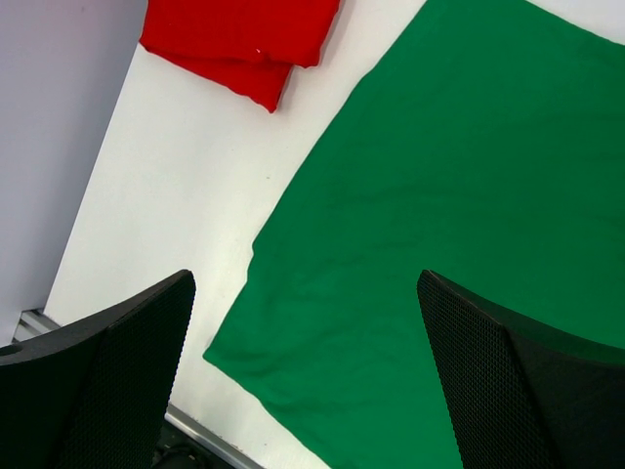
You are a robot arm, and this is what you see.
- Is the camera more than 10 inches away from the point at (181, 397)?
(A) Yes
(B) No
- (A) Yes
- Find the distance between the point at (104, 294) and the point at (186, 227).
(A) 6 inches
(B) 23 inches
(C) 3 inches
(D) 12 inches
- (A) 6 inches
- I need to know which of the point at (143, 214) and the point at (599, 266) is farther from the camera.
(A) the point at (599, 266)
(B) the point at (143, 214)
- (B) the point at (143, 214)
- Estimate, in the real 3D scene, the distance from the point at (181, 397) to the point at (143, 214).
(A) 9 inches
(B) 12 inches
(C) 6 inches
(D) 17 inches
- (A) 9 inches
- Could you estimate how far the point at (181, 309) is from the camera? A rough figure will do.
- 5 inches
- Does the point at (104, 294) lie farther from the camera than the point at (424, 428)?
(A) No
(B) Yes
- (B) Yes
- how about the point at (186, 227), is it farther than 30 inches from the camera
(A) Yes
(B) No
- (B) No
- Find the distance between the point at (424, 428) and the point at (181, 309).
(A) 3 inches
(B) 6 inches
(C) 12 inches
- (C) 12 inches
